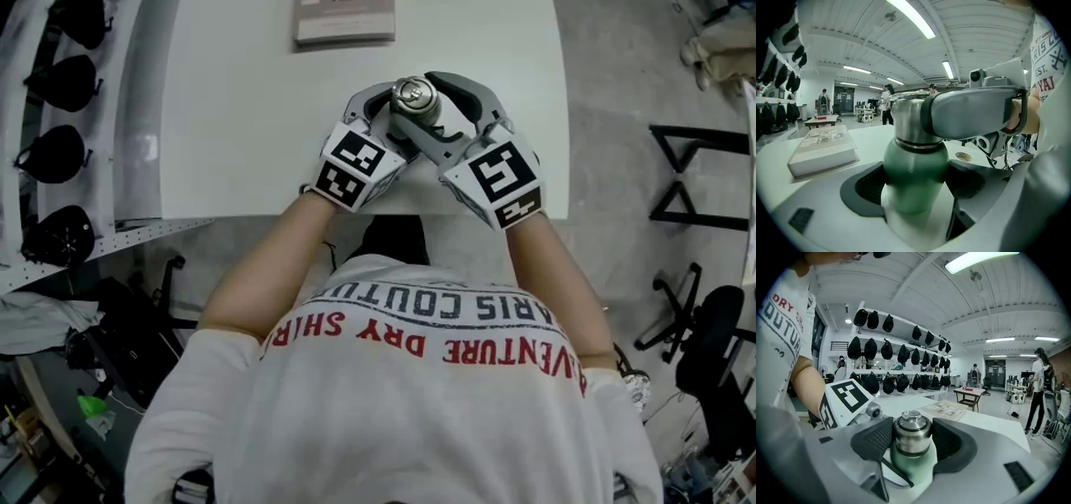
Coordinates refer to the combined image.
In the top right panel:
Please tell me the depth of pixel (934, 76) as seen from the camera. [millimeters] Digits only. 3465
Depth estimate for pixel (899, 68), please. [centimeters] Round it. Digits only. 302
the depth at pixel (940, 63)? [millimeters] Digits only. 2323
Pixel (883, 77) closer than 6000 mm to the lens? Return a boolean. true
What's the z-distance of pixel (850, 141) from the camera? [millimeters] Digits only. 162
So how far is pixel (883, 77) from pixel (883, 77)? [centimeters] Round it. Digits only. 7
